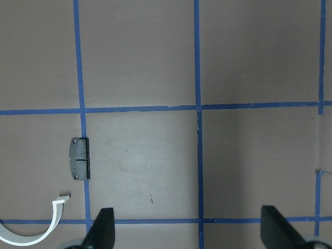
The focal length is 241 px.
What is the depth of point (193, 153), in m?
0.50
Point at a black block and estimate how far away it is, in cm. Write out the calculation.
Pixel: (79, 158)
Edges: (78, 137), (80, 180)
Size in pixels = sqrt((80 - 78)^2 + (180 - 137)^2) = 43 px
True size: about 9.0 cm
Depth = focal length * true size / size in pixels = 241 * 9.0 / 43 = 50.4 cm
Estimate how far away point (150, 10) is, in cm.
47.8
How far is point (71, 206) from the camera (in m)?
0.52
